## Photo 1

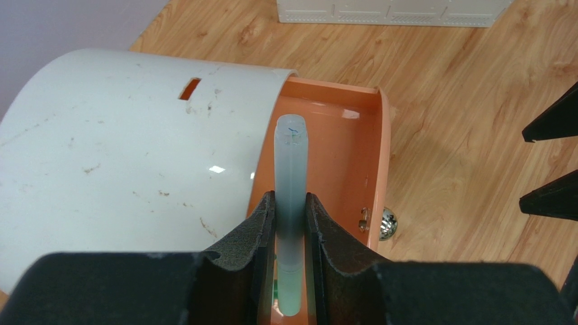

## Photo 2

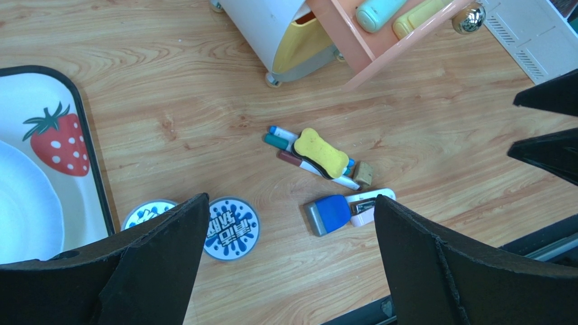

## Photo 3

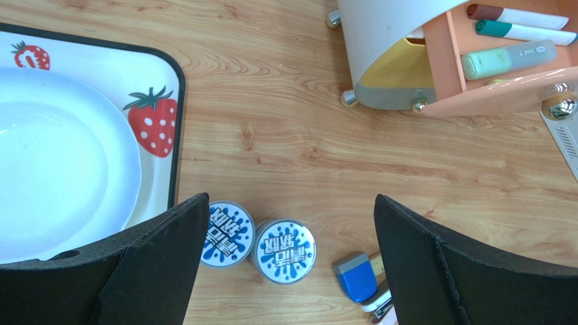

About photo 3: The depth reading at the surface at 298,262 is 291 millimeters.
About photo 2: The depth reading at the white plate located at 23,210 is 277 millimeters.
